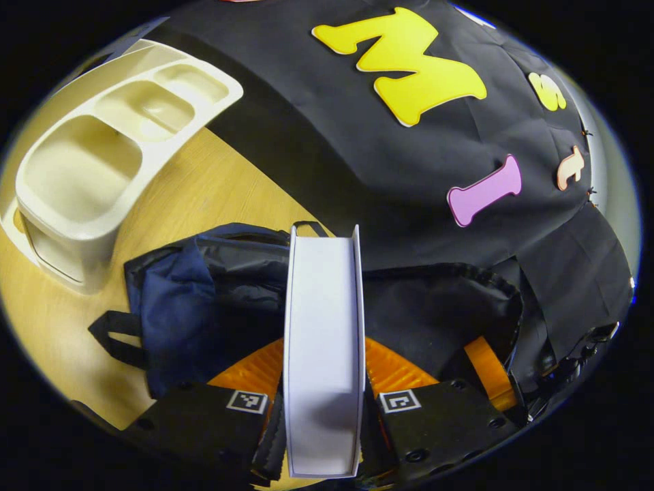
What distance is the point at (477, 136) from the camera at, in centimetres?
39.9 cm, roughly.
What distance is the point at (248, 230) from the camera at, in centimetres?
31.0 cm, roughly.
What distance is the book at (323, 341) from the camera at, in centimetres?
10.2 cm, roughly.
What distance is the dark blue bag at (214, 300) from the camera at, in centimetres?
21.2 cm, roughly.
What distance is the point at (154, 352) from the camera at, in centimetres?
12.6 cm, roughly.
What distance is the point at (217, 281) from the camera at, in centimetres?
22.3 cm, roughly.
